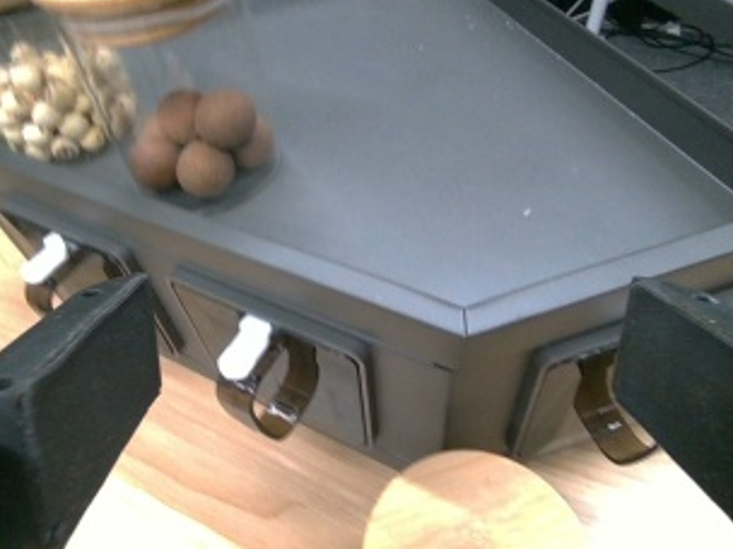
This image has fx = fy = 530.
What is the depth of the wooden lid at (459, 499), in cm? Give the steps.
Physical span ≈ 5.7 cm
Endpoints: (377, 499), (563, 499)
Span in pixels = 563 - 377 = 186 px
Depth = focal length × physical span / span in pixels = 530 × 5.7 / 186 = 16.2 cm
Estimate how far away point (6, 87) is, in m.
0.211
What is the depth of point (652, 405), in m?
0.085
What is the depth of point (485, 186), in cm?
20.2
